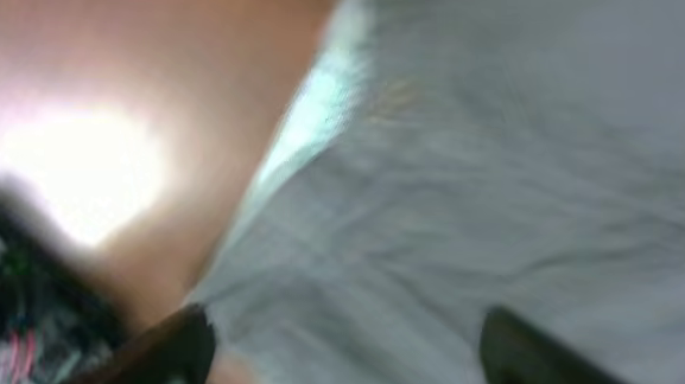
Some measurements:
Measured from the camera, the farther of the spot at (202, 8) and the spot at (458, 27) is the spot at (202, 8).
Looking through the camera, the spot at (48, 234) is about 30.7 centimeters away.
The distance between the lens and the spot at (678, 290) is 21.3 centimeters.
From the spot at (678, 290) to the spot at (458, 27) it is 19.8 centimeters.
